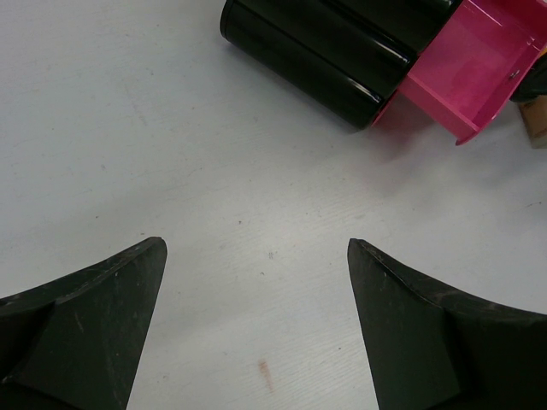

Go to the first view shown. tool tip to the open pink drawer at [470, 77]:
0.314 meters
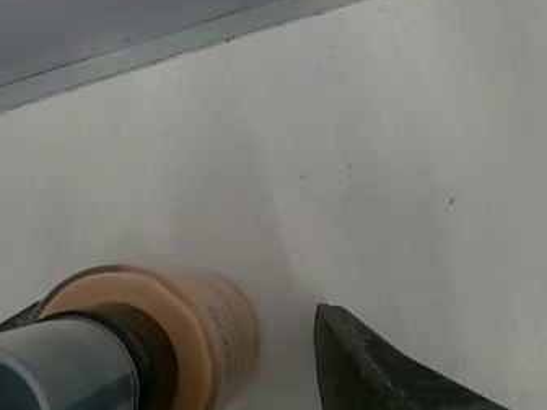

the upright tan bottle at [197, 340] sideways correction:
right: 0.004 meters
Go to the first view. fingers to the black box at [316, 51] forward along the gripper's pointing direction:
0.232 meters
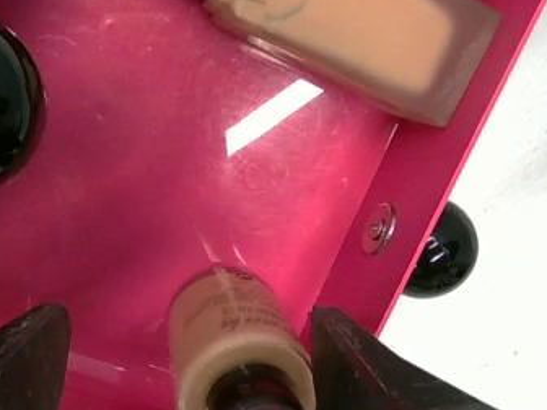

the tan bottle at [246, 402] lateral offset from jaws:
right: 0.014 meters
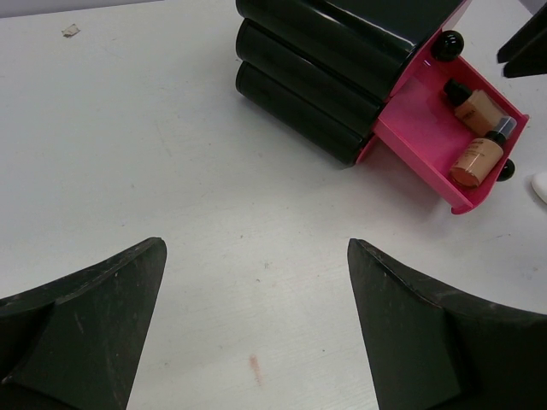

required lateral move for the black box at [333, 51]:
right
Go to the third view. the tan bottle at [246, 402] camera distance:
0.148 meters
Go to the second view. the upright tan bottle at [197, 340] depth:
0.109 meters
